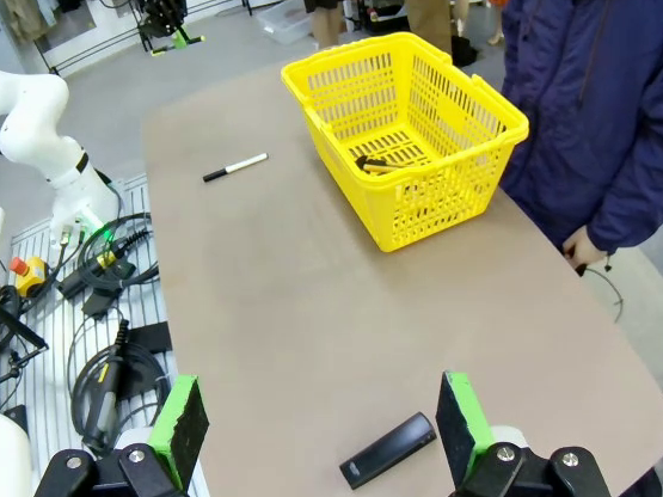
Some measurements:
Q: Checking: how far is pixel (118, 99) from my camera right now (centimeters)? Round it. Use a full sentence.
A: The estimated depth of pixel (118, 99) from the camera is 303 cm.
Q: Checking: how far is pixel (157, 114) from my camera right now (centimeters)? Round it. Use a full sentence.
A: The estimated depth of pixel (157, 114) from the camera is 104 cm.
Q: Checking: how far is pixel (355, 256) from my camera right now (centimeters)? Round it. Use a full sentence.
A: The estimated depth of pixel (355, 256) from the camera is 67 cm.
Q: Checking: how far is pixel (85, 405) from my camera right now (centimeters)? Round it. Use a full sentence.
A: The estimated depth of pixel (85, 405) from the camera is 70 cm.
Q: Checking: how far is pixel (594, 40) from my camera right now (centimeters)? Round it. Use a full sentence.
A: The estimated depth of pixel (594, 40) from the camera is 55 cm.
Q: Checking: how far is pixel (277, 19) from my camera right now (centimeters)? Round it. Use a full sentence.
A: The estimated depth of pixel (277, 19) from the camera is 330 cm.
